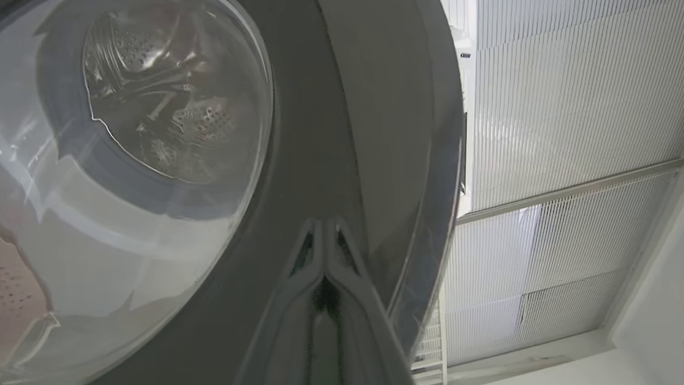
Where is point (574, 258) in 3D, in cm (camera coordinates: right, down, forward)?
(139.2, 39.6, 198.9)

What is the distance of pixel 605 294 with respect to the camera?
221.4 cm

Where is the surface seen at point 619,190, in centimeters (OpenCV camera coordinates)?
(146.1, -0.9, 174.3)

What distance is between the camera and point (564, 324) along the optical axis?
93.10 inches

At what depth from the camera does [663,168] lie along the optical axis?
5.552ft

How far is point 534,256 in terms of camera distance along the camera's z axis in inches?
76.56

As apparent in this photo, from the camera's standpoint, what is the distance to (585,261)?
2.011 m

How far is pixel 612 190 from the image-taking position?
5.706 feet

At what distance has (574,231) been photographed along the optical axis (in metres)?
1.871

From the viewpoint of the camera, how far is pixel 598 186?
1.718 metres

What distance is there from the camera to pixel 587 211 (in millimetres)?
1799

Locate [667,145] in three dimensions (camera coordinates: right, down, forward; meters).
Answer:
(1.607, -0.232, 1.618)
